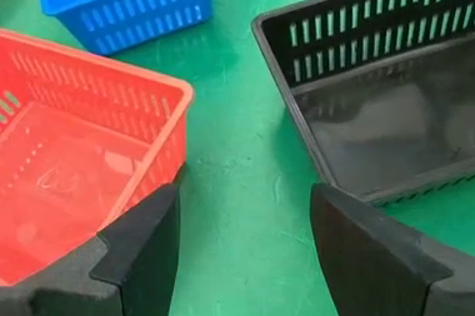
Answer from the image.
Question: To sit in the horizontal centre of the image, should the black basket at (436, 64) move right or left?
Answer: left

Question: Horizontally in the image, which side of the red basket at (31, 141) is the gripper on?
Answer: right

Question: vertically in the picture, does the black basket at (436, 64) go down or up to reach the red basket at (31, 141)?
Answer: down

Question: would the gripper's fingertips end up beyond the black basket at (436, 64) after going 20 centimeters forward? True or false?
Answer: true

